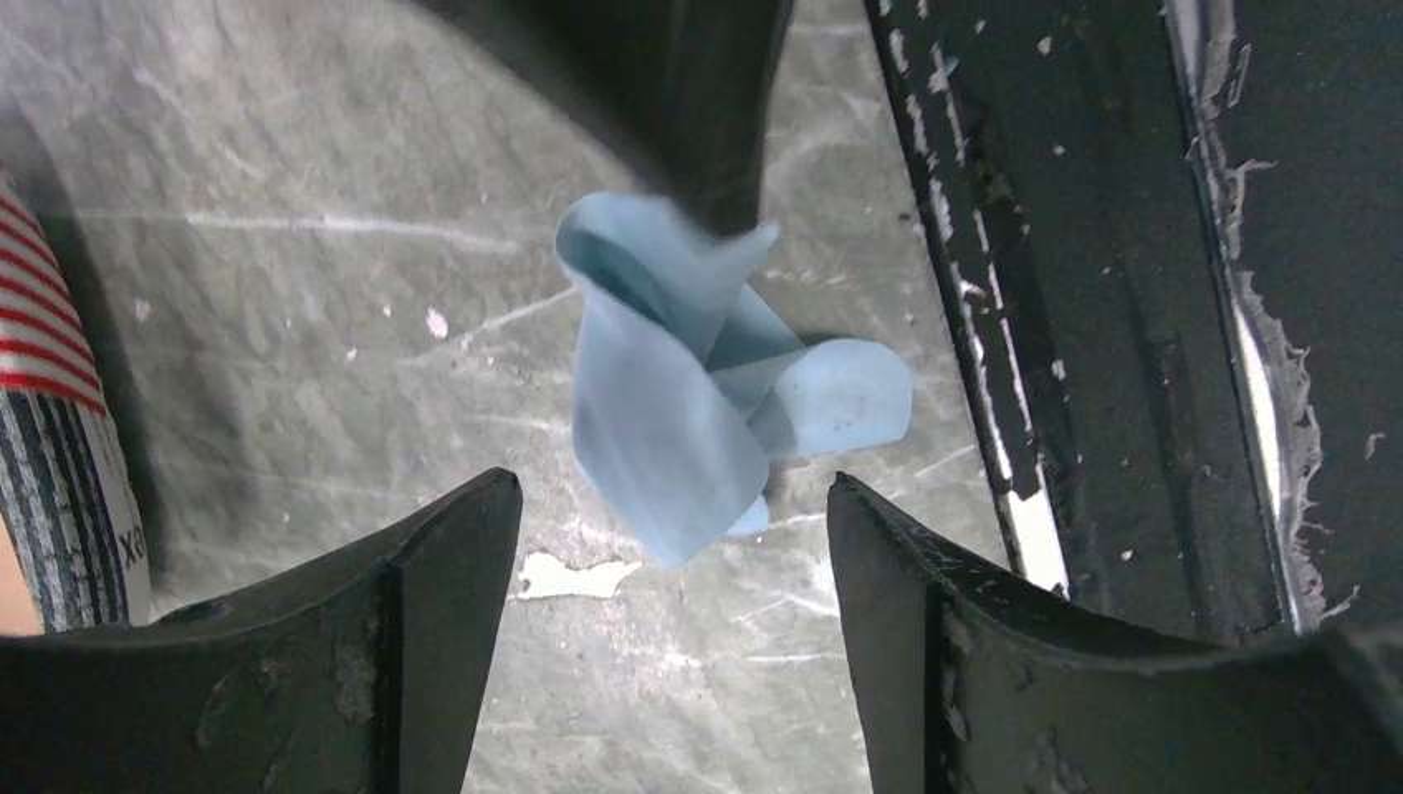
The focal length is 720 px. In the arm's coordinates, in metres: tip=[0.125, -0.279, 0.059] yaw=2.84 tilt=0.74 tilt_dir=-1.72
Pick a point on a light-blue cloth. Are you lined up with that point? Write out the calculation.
Light-blue cloth: pixel (708, 397)
Spot straight below the gripper: (682, 467)
Offset right in the picture ≈ 0.006 m
Offset up in the picture ≈ 0.017 m
Picture right, in the arm's axes = (cos(yaw), sin(yaw)) = (cos(2.84), sin(2.84)) = (-0.955, 0.297)
Picture up, in the arm's axes = (-sin(yaw), cos(yaw)) = (-0.297, -0.955)
Move = offset right × picture right + offset up × picture up = 0.006 × (-0.955, 0.297) + 0.017 × (-0.297, -0.955) = (-0.011, -0.014) m
Target = tip + move = (0.125, -0.279) + (-0.011, -0.014) = (0.114, -0.293) m
Distance to move = √((-0.011)² + (-0.014)²) = 0.018 m
Lined up (within 0.02 m)? 0.018 < 0.02, so yes
